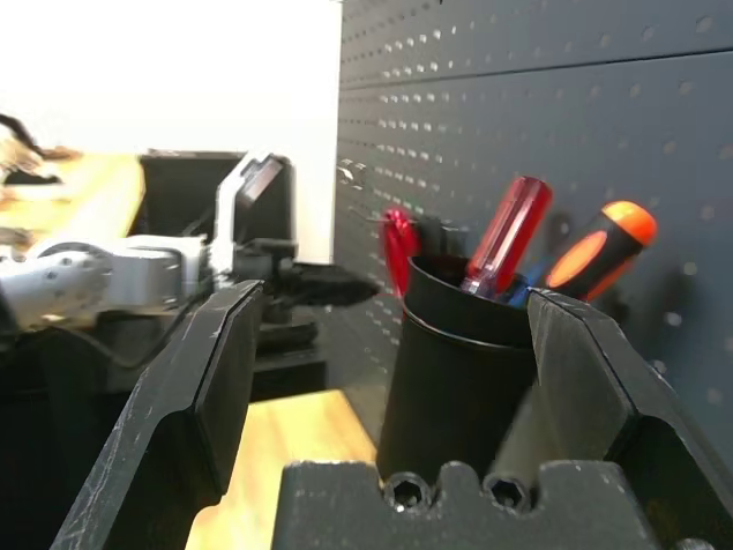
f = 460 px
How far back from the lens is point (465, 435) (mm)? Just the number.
217
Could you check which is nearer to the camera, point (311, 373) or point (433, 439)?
point (433, 439)
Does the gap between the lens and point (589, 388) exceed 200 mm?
no
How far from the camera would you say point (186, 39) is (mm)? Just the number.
1311
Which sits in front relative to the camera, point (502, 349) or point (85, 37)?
point (502, 349)
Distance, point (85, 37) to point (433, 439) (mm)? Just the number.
1502
